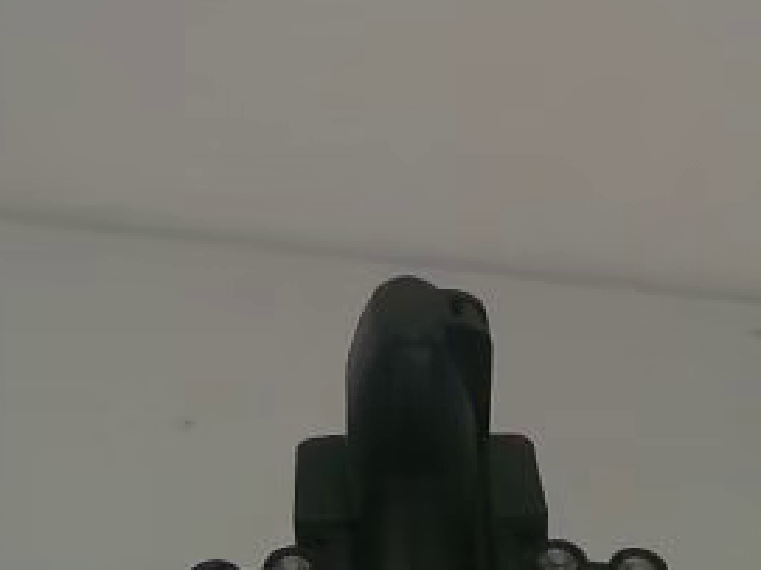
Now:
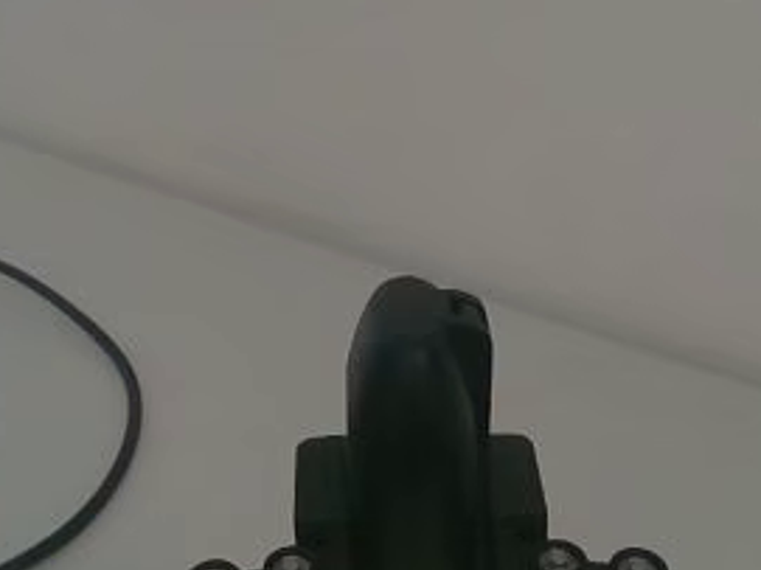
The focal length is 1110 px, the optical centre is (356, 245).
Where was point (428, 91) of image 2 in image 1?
[130, 109]
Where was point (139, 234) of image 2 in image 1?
out of view
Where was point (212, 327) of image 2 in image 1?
out of view
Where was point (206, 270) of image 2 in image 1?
out of view
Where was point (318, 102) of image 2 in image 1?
[47, 128]
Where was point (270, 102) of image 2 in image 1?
[9, 134]
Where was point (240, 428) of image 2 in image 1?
[26, 365]
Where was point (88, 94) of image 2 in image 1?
out of view
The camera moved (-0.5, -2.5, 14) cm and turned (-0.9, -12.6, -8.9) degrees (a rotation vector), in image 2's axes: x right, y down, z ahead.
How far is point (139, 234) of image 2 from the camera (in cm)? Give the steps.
Match in image 1: out of view, so can't triangulate
Estimated depth ≈ 40.8 cm
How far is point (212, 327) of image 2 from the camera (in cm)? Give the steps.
Match in image 1: out of view, so can't triangulate
Estimated depth ≈ 35.8 cm
